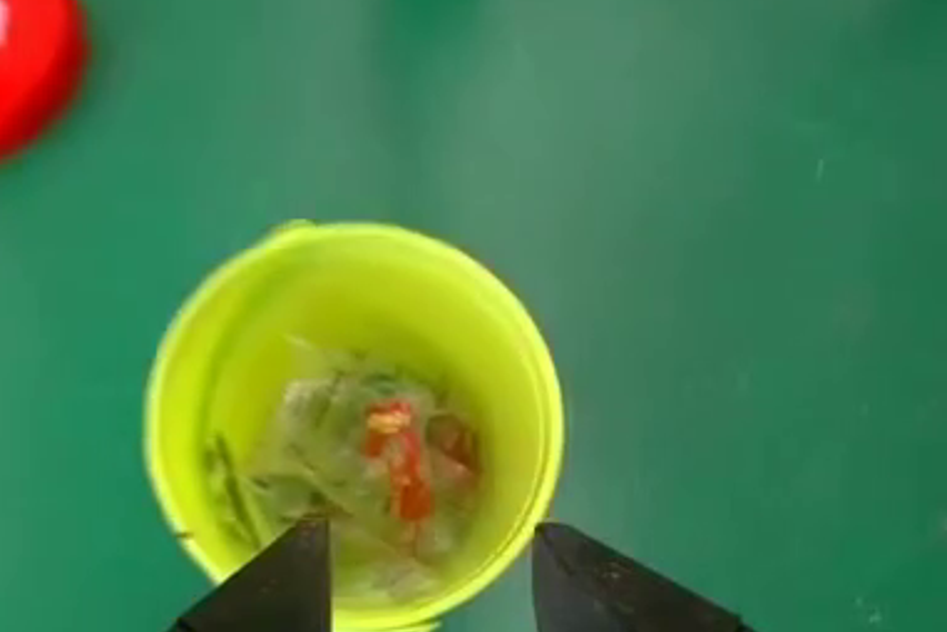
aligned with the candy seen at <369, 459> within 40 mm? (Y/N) N
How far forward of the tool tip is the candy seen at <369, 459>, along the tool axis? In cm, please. 22.5
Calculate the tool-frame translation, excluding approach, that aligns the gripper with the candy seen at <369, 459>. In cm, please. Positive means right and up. -0.8, -8.1
